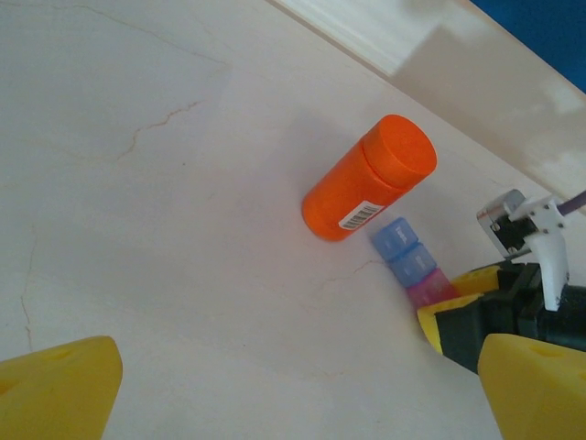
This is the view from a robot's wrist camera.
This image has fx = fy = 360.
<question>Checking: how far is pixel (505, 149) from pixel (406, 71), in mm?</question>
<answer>approx. 214 mm</answer>
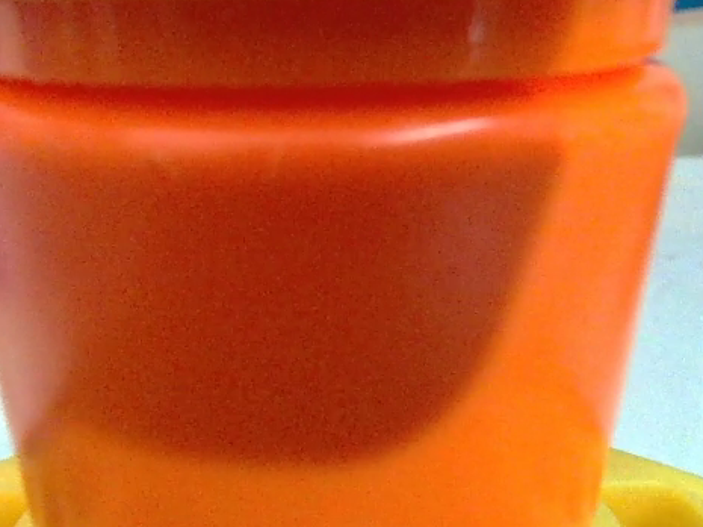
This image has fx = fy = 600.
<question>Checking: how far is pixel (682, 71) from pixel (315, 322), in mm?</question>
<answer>approx. 671 mm</answer>
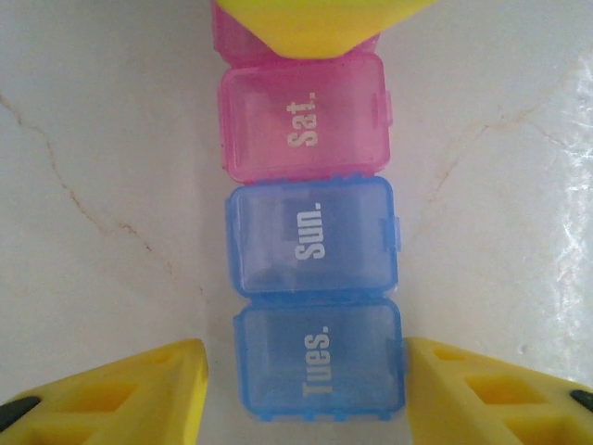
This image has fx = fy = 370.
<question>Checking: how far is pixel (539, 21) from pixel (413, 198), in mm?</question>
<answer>approx. 58 mm</answer>
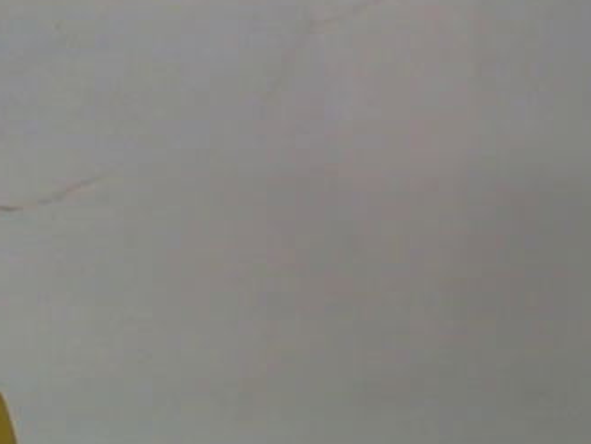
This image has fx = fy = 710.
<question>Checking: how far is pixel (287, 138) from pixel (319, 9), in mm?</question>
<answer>approx. 75 mm</answer>
